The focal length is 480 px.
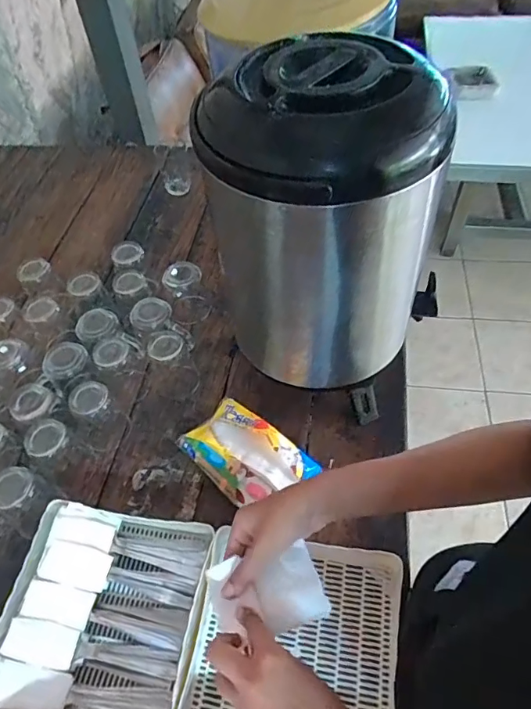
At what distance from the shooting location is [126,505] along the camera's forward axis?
2.095 ft

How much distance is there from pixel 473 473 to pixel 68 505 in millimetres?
453

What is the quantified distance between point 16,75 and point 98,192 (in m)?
0.600

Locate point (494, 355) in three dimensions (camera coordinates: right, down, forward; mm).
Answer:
(732, 3, 1544)

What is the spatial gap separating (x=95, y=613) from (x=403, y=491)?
1.230 ft

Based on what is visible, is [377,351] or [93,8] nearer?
[377,351]

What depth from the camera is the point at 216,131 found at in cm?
41.9

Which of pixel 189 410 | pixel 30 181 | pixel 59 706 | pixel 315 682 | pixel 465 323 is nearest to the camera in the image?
pixel 315 682

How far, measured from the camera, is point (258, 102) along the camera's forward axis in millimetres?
409

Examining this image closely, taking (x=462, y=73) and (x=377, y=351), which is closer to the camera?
(x=377, y=351)

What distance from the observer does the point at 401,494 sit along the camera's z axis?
43.0cm

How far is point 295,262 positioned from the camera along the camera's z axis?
1.537 feet

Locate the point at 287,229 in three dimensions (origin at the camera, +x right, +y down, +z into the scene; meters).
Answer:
(0.020, -0.112, 0.433)

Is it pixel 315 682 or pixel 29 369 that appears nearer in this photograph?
pixel 315 682

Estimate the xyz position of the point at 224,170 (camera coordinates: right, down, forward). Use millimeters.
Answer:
(-35, -159, 414)

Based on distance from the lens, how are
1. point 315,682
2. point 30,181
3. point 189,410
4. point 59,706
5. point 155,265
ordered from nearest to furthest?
point 315,682
point 59,706
point 189,410
point 155,265
point 30,181

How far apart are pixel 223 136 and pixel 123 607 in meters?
0.519

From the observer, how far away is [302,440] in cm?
72.1

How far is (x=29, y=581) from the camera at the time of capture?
21.25 inches

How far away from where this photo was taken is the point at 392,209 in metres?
0.426

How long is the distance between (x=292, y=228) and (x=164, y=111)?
1175 millimetres

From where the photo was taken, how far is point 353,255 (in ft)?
1.499

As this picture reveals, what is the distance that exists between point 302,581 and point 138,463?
1.064ft
